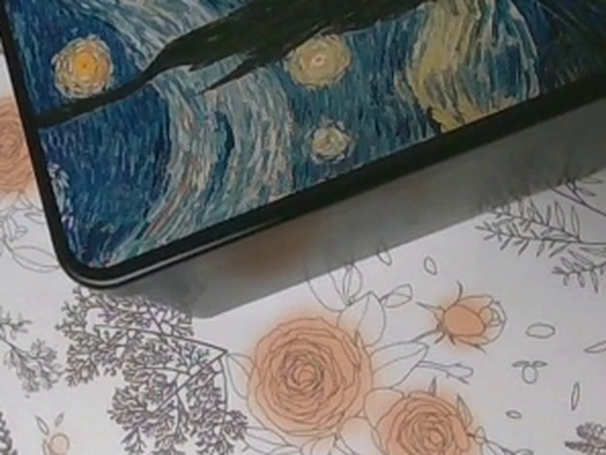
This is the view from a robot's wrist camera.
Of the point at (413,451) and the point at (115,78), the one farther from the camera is the point at (413,451).
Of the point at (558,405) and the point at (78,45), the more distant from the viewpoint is the point at (558,405).
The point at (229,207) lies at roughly 19.2 cm from the camera.
